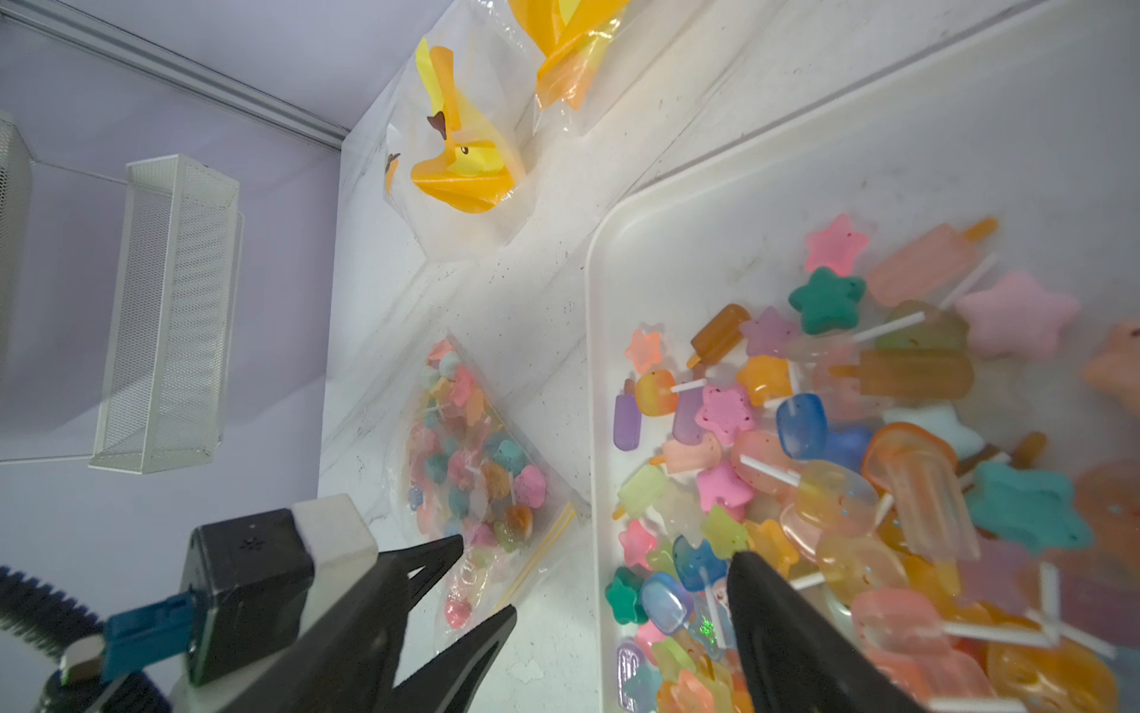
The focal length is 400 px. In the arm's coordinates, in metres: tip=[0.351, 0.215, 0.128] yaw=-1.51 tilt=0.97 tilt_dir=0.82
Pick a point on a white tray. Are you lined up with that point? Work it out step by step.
White tray: at (999, 129)
Spot straight below the gripper: (729, 516)
Error right in the picture ~ 0.089 m
Error up in the picture ~ 0.119 m
Picture right, in the arm's axes = (cos(yaw), sin(yaw)) = (cos(-1.51), sin(-1.51)) = (0.061, -0.998)
Picture up, in the arm's axes = (-sin(yaw), cos(yaw)) = (0.998, 0.061)
Move = error right * picture right + error up * picture up = 0.089 * (0.061, -0.998) + 0.119 * (0.998, 0.061) = (0.124, -0.082) m
Goal = tip + move = (0.351, 0.215) + (0.124, -0.082) = (0.475, 0.133) m
Distance to move = sqrt(0.124**2 + (-0.082)**2) = 0.149 m
Lined up (within 0.02 m)? 0.149 >= 0.02, so no
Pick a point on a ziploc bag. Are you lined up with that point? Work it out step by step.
Ziploc bag: at (457, 186)
Spot straight below the gripper: (729, 516)
Error right in the picture ~ -0.172 m
Error up in the picture ~ 0.192 m
Picture right, in the arm's axes = (cos(yaw), sin(yaw)) = (cos(-1.51), sin(-1.51)) = (0.061, -0.998)
Picture up, in the arm's axes = (-sin(yaw), cos(yaw)) = (0.998, 0.061)
Move = error right * picture right + error up * picture up = -0.172 * (0.061, -0.998) + 0.192 * (0.998, 0.061) = (0.181, 0.183) m
Goal = tip + move = (0.351, 0.215) + (0.181, 0.183) = (0.532, 0.398) m
Distance to move = sqrt(0.181**2 + 0.183**2) = 0.257 m
Lined up (within 0.02 m)? 0.257 >= 0.02, so no
